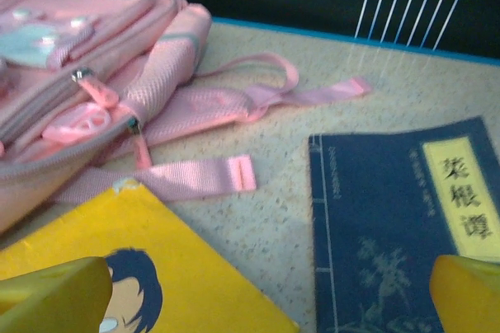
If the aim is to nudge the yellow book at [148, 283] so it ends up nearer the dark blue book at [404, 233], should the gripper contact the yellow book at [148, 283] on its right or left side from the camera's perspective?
left
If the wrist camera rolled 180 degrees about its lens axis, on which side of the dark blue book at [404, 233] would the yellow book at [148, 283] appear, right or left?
right
